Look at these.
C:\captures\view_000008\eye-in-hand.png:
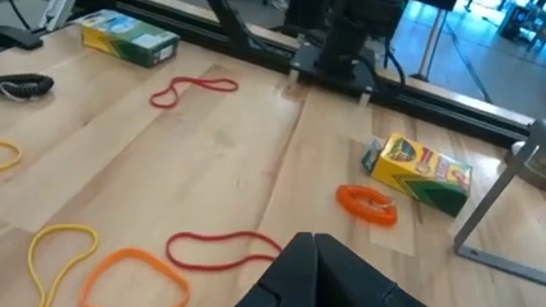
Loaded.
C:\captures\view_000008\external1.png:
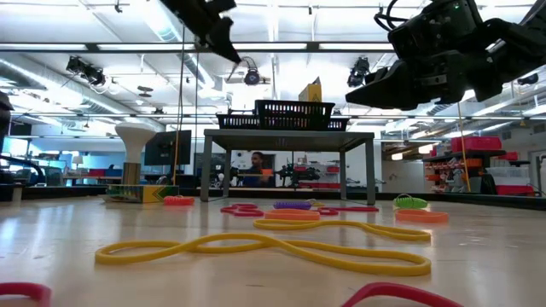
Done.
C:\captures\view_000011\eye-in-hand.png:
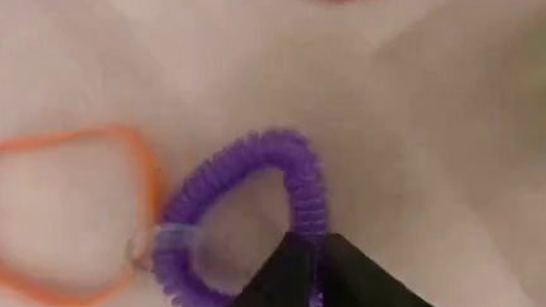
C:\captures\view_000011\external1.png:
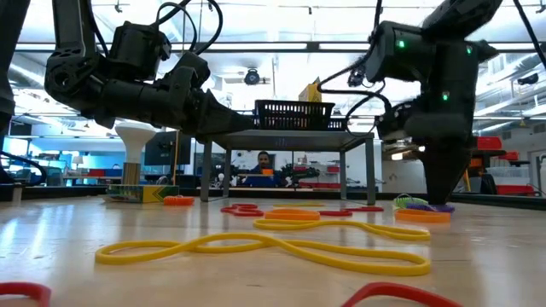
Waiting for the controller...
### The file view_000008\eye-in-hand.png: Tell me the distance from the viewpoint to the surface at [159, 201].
12.9 inches

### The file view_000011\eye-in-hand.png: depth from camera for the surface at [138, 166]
4.5 inches

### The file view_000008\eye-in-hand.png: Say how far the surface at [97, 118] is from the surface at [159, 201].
5.1 inches

